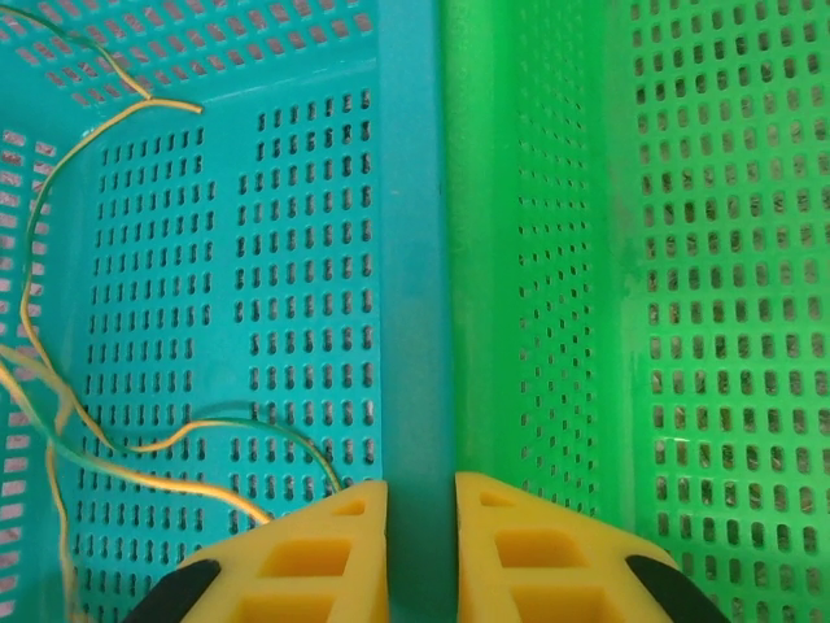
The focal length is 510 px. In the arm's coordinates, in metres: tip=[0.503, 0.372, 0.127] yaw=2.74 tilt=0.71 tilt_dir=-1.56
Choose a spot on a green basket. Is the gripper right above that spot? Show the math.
Green basket: at (638, 156)
Where the gripper would land: (422, 504)
Offset right in the picture ≈ 0.054 m
Offset up in the picture ≈ 0.106 m
Picture right, in the arm's axes = (cos(yaw), sin(yaw)) = (cos(2.74), sin(2.74)) = (-0.920, 0.391)
Picture up, in the arm's axes = (-sin(yaw), cos(yaw)) = (-0.391, -0.920)
Move = offset right * picture right + offset up * picture up = 0.054 * (-0.920, 0.391) + 0.106 * (-0.391, -0.920) = (-0.091, -0.076) m
Target = tip + move = (0.503, 0.372) + (-0.091, -0.076) = (0.412, 0.296) m
Length of the move = sqrt((-0.091)^2 + (-0.076)^2) = 0.119 m
Lined up (within 0.02 m)? 0.119 >= 0.02, so no
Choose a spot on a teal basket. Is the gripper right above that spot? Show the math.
Teal basket: at (240, 253)
Where the gripper would land: (422, 504)
Offset right in the picture ≈ -0.117 m
Offset up in the picture ≈ 0.089 m
Picture right, in the arm's axes = (cos(yaw), sin(yaw)) = (cos(2.74), sin(2.74)) = (-0.920, 0.391)
Picture up, in the arm's axes = (-sin(yaw), cos(yaw)) = (-0.391, -0.920)
Move = offset right * picture right + offset up * picture up = -0.117 * (-0.920, 0.391) + 0.089 * (-0.391, -0.920) = (0.073, -0.128) m
Target = tip + move = (0.503, 0.372) + (0.073, -0.128) = (0.576, 0.244) m
Length of the move = sqrt(0.073^2 + (-0.128)^2) = 0.147 m
Lined up (within 0.02 m)? 0.147 >= 0.02, so no
